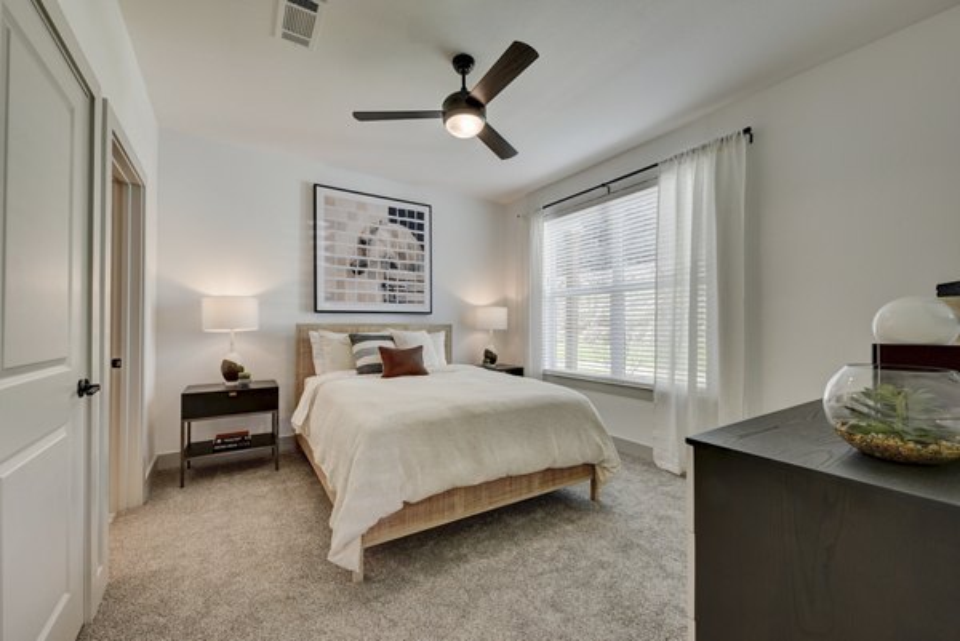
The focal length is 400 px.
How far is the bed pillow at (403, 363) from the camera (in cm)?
317.6
